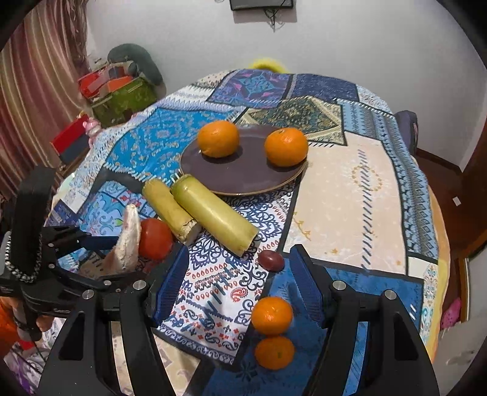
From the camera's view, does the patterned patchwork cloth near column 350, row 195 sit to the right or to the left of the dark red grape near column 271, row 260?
Right
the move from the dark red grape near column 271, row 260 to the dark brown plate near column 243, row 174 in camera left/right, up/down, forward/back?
Left: 1.0 inches, up: 3.9 inches, forward: 3.6 inches
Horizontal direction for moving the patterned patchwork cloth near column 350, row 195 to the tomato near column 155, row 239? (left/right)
Left
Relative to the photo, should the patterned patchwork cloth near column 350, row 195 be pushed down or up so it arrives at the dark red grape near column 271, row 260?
Down
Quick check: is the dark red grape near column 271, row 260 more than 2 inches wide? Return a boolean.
False
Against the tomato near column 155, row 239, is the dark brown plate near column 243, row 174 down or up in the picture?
Up
